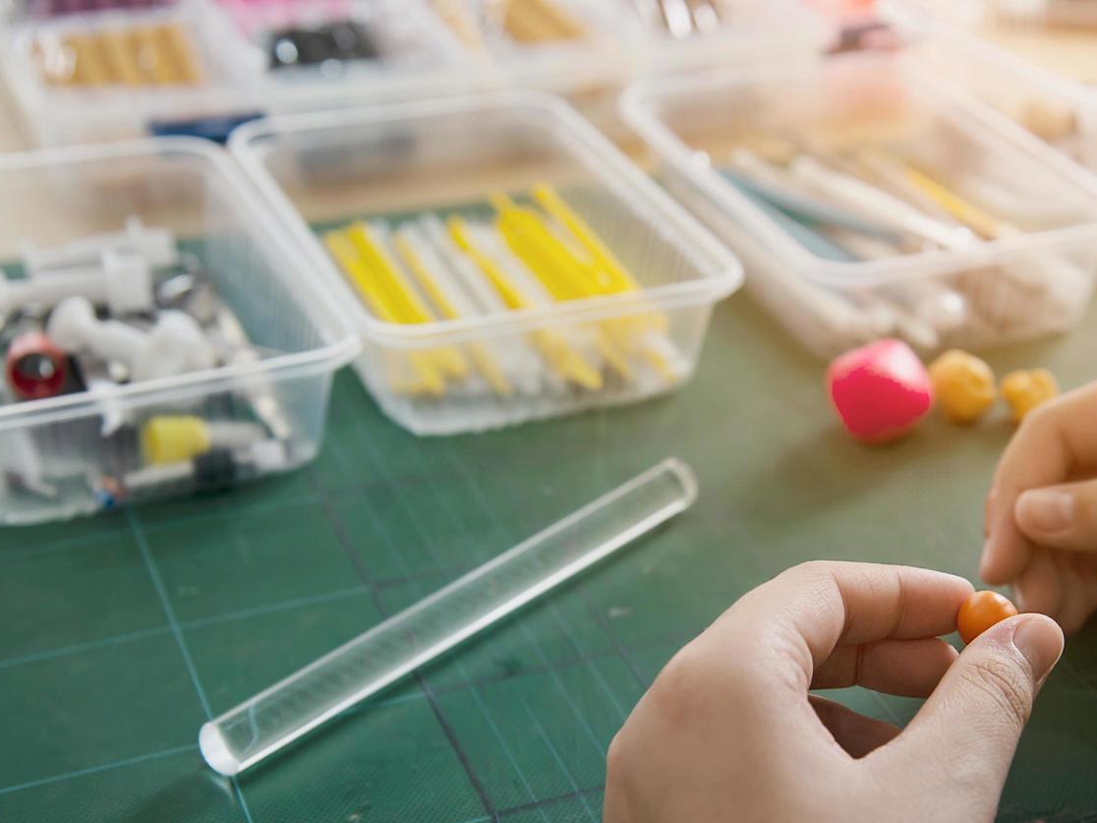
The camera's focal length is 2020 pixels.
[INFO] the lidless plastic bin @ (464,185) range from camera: 0.747 m
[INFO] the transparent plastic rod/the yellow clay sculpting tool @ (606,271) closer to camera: the transparent plastic rod
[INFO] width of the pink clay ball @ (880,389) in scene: 0.032 m
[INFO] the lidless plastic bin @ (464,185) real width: 0.124 m
